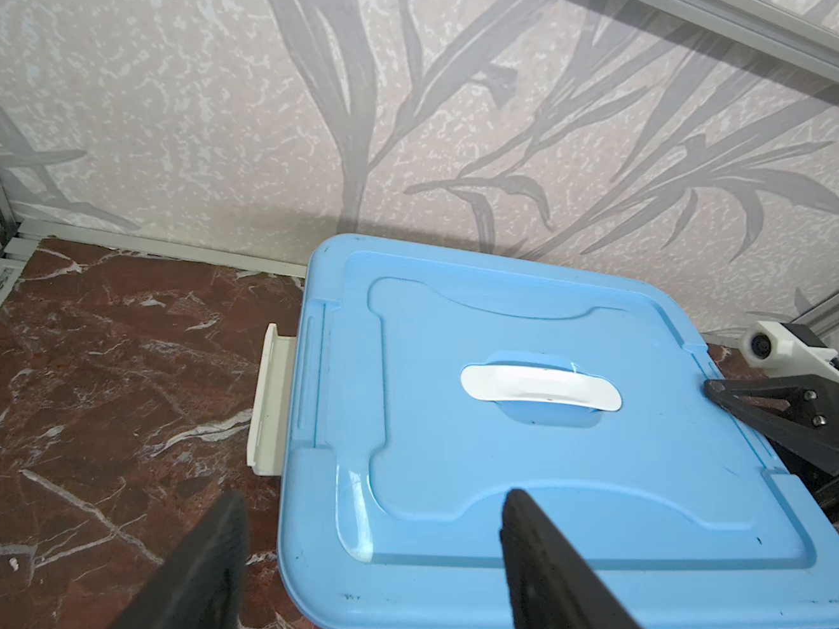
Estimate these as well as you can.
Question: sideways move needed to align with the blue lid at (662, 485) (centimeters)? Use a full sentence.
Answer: With respect to the gripper tips, the lateral displacement of the blue lid is 18.9 cm to the right.

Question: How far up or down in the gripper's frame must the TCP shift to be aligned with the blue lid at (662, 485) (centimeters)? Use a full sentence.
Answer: For the arm to point straight at the blue lid at (662, 485), its up/down shift in the end effector's frame is 15.2 cm down.

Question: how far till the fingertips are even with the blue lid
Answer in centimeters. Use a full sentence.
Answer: In the gripper's forward direction, the gap from the tips to the blue lid measures 12.5 cm.

